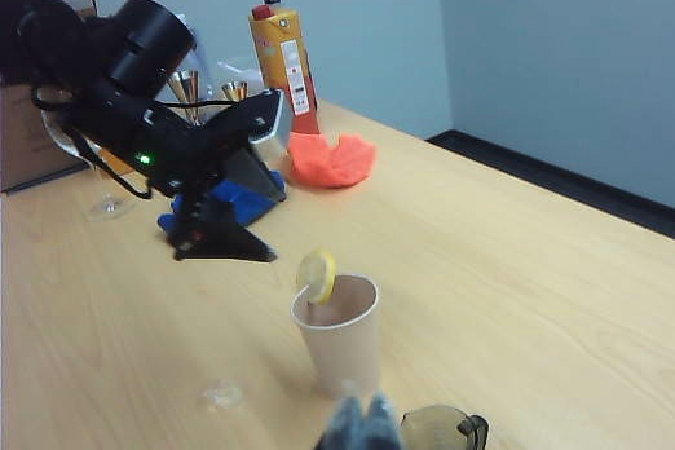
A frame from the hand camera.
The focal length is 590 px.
What's the forward offset of the slice at <317, 276> from the fingertips along the tool axis, in cm? ~34.2 centimeters
How far must you still advance to be level with the cup at <339, 338>, in cm? ~28.1 centimeters
Horizontal alignment with the slice at <317, 276> requires moving which way, left or right? left
How far do I need to slide sideways to line up with the cup at <339, 338>, in cm? left by 6.4 centimeters
